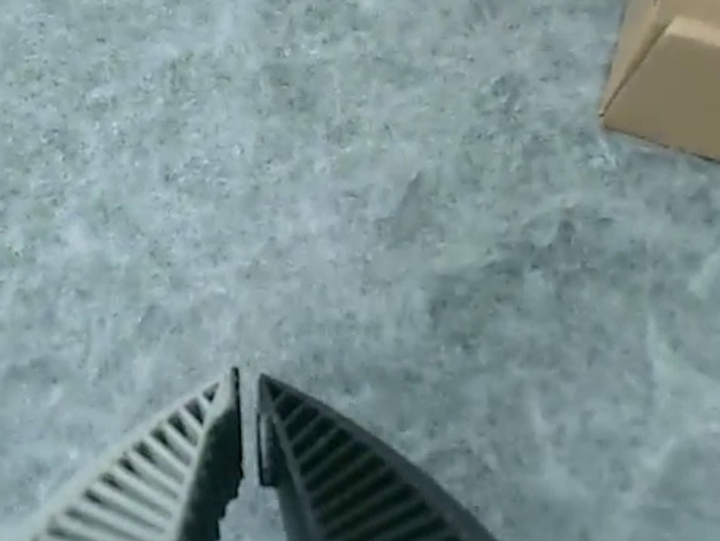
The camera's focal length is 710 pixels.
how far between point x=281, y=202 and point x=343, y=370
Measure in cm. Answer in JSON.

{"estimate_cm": 4.8}

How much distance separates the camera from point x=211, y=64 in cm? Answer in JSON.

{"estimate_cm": 20.4}

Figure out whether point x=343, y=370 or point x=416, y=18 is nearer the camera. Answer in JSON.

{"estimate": "point x=343, y=370"}

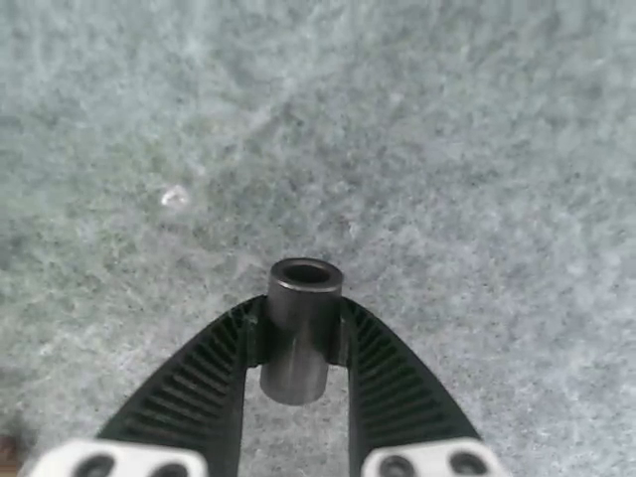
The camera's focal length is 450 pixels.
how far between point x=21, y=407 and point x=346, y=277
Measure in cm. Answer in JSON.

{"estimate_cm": 11.4}

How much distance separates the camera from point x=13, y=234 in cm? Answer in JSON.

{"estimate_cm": 12.8}

